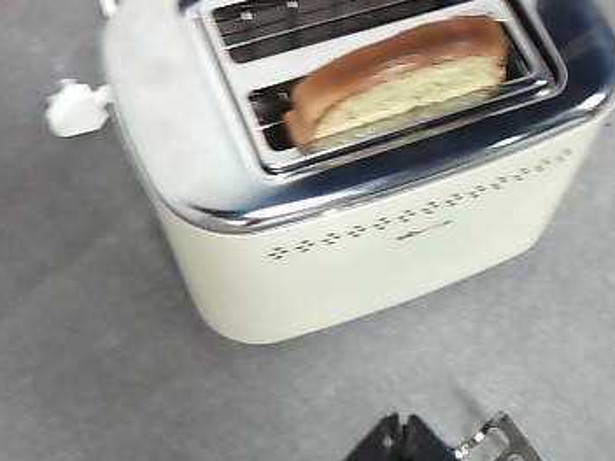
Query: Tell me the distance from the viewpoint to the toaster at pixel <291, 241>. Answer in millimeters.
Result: About 374 mm
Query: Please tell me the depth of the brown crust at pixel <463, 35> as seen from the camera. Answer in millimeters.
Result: About 360 mm
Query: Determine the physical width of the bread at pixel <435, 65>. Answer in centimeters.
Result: About 3.7 cm
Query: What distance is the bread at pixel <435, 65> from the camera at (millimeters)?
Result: About 357 mm
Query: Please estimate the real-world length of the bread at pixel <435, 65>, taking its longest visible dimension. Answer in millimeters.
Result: About 107 mm
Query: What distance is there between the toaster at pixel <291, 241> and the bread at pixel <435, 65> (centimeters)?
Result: About 10.4 cm
